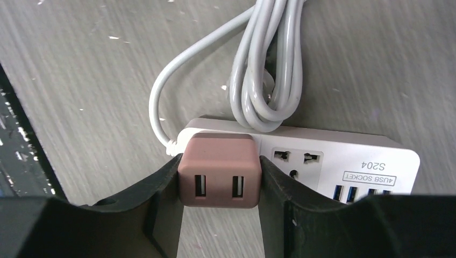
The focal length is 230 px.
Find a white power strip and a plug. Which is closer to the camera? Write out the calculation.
White power strip: pixel (350, 165), depth ≈ 15.2 cm
Plug: pixel (219, 169), depth ≈ 11.3 cm
Depths: 11.3 < 15.2
Closer: plug
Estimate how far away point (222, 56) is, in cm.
18.3
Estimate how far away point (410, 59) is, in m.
0.164
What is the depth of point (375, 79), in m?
0.170
